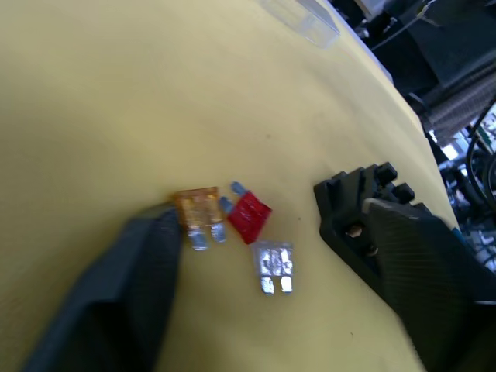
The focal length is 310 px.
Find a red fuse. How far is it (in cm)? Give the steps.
Position in the image: (249, 216)
Endpoints: (224, 197), (261, 228)
Size in the image = sqrt((261 - 224)^2 + (228 - 197)^2) = 48 px
True size: about 1.9 cm
Depth = focal length * true size / size in the image = 310 * 1.9 / 48 = 12.3 cm
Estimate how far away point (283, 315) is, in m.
0.10
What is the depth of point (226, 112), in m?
0.14
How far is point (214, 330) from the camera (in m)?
0.09
